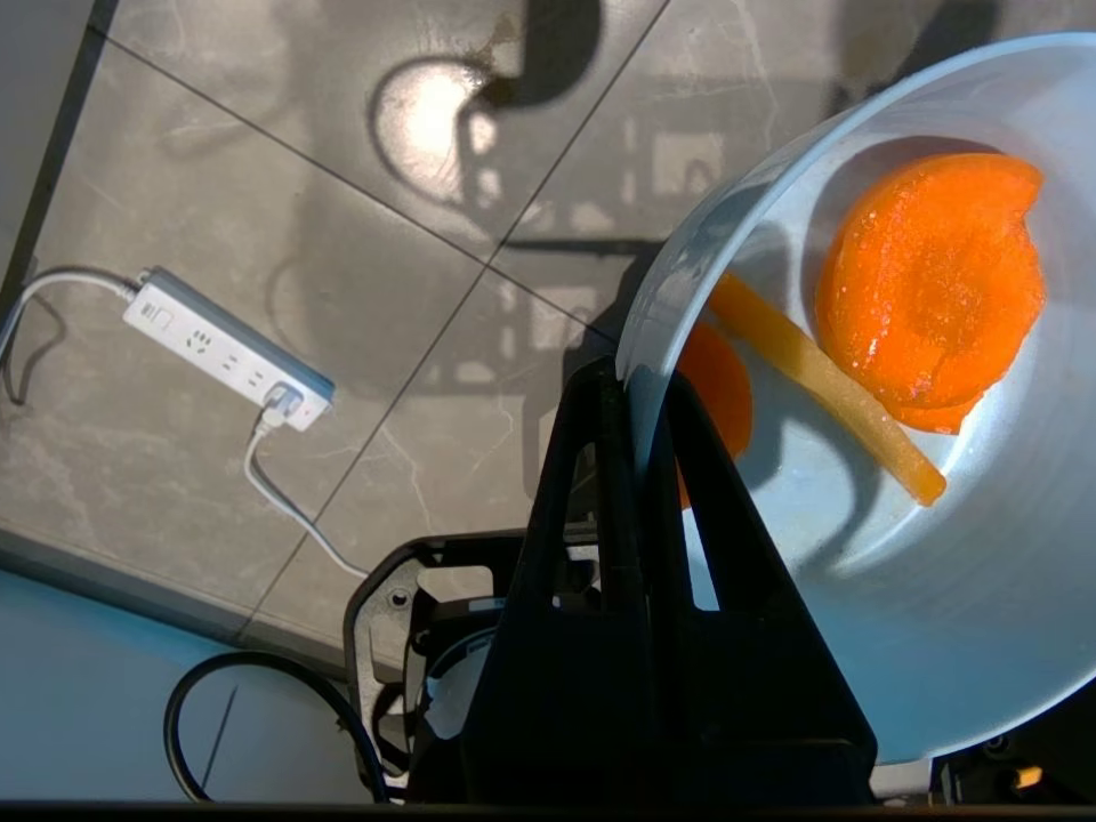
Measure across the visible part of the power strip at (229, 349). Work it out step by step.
Physical size ≈ 6.3 cm
Edges: (212, 376), (245, 325)
Size in pixels = sqrt((245 - 212)^2 + (376 - 325)^2) = 61 px
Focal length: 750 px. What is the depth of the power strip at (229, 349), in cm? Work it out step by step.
Distance = focal length * physical size / size in pixels = 750 * 6.3 / 61 = 77.5 cm
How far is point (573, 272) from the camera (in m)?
0.768
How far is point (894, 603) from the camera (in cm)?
15.9
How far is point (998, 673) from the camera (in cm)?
13.7
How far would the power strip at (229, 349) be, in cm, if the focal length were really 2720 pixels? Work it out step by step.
Distance = focal length * physical size / size in pixels = 2720 * 6.3 / 61 = 280.9 cm
